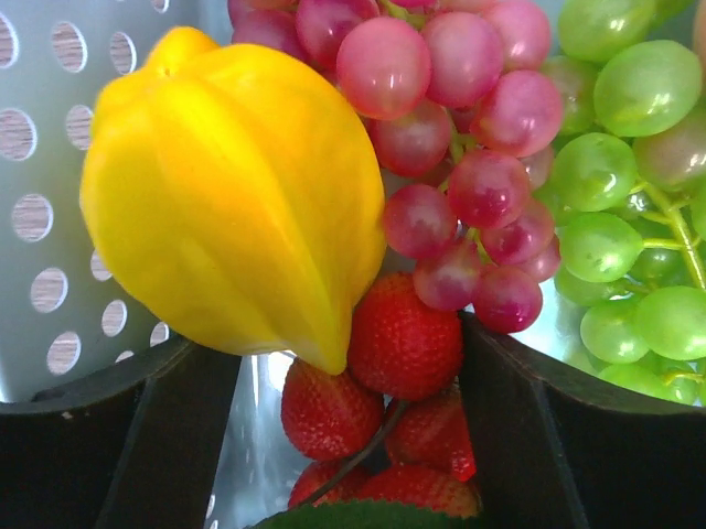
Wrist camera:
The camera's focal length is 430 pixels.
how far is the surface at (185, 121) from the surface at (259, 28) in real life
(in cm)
approx 5.1 cm

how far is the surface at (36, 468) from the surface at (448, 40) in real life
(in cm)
approx 9.8 cm

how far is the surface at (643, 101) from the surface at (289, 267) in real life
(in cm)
approx 7.5 cm

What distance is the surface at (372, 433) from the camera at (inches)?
Depth: 5.0 in.

